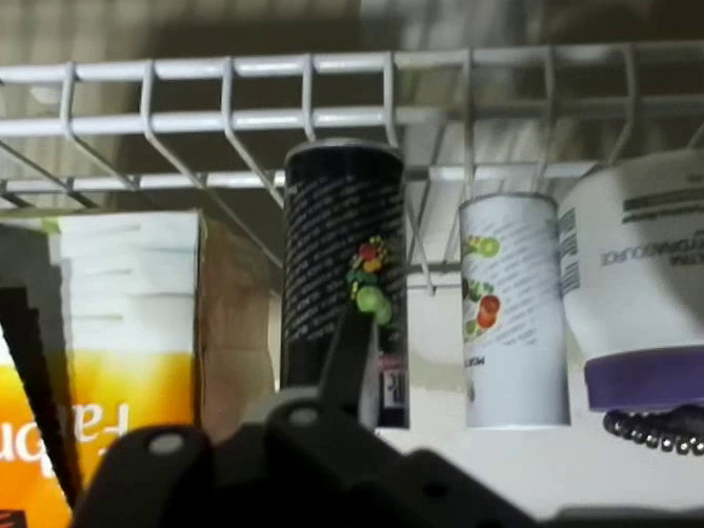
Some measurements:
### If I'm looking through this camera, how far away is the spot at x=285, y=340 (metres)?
approximately 0.244 metres

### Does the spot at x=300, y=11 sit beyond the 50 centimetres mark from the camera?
yes

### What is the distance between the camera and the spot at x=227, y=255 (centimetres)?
approximately 31.2 centimetres

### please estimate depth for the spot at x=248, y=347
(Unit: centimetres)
approximately 33.5 centimetres

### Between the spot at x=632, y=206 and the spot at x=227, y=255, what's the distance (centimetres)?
approximately 15.6 centimetres

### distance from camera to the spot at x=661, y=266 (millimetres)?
approximately 243 millimetres

